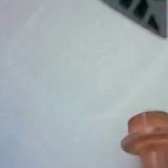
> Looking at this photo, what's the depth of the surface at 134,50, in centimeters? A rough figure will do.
17 cm
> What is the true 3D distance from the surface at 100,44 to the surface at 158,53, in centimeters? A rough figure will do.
4 cm
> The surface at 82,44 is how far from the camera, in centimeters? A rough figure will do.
17 cm
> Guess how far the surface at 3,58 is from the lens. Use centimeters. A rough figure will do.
18 cm
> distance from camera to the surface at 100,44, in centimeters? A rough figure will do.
17 cm
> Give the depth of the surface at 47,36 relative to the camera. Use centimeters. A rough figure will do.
17 cm
